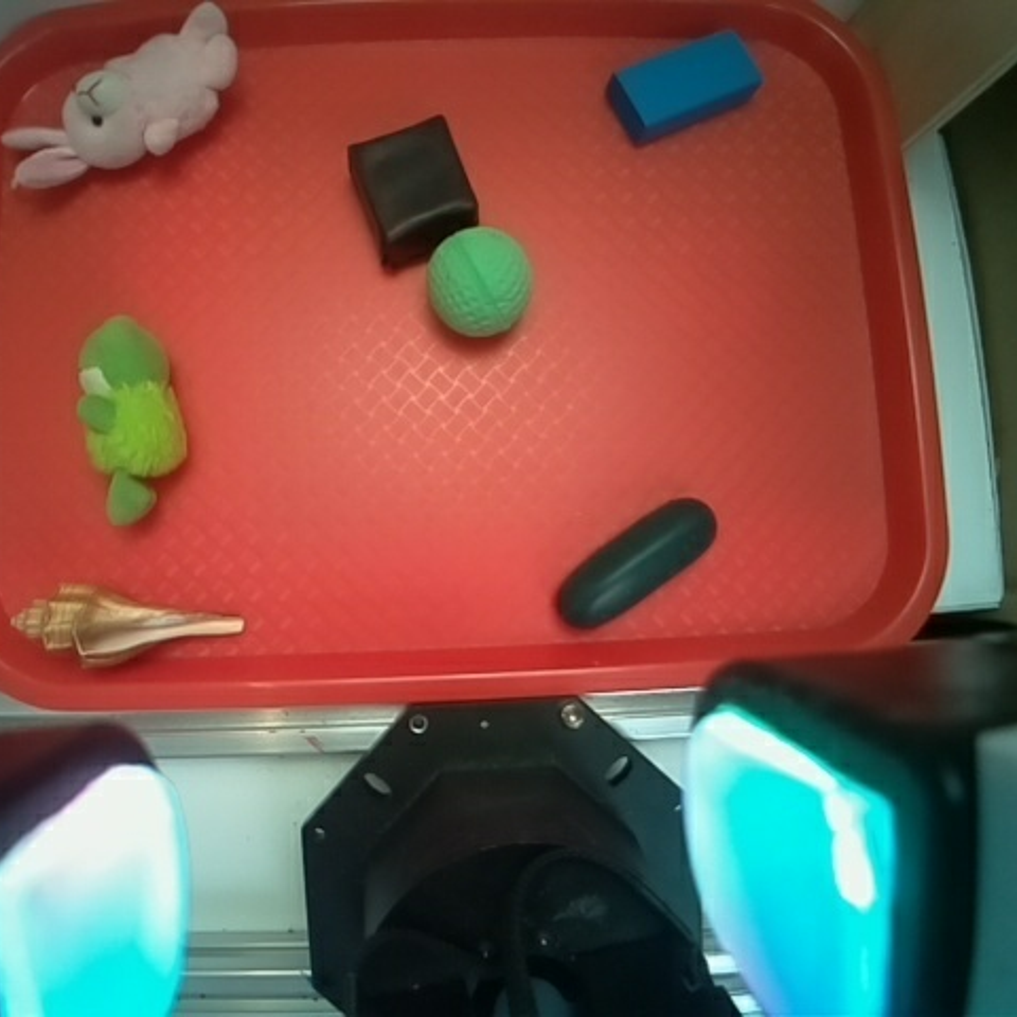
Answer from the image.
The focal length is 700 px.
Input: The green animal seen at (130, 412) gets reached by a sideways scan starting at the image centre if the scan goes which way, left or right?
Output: left
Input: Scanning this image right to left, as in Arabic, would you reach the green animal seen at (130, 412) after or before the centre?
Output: after
